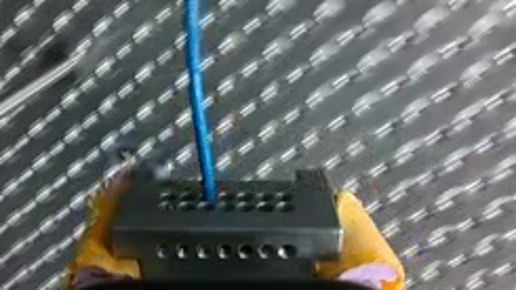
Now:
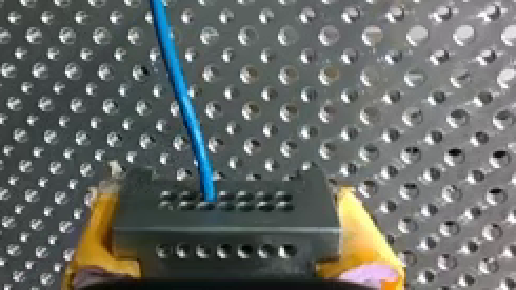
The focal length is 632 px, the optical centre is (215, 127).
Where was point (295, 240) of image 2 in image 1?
moved
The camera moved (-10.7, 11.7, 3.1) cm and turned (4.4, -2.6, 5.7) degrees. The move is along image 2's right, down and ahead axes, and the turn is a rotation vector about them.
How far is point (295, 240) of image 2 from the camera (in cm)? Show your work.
Match in image 1: it moved, so can't triangulate
Depth: about 11.1 cm
